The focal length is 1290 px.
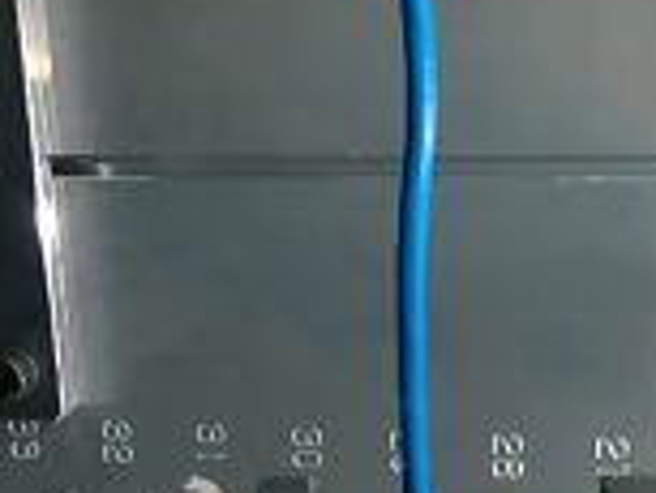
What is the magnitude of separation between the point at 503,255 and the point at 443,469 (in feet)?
0.145

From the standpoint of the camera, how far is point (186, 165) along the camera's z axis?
0.250 meters

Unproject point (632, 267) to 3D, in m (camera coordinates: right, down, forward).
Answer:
(0.055, 0.004, 0.232)

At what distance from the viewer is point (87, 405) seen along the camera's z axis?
264 mm

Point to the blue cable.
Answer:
(418, 160)

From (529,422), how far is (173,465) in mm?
73

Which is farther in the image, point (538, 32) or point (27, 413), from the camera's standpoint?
point (27, 413)

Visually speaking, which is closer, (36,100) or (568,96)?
(568,96)

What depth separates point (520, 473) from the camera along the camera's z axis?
0.799ft

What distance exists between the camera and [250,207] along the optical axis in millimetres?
248

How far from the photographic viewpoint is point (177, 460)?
26.1 centimetres

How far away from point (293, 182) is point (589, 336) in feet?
0.204

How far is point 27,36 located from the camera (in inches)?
9.84

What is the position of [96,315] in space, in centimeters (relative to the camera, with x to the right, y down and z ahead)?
(-4.6, 1.4, 26.0)

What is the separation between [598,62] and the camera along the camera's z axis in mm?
227

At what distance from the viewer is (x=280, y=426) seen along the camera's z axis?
0.254 m

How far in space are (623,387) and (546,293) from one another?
23mm
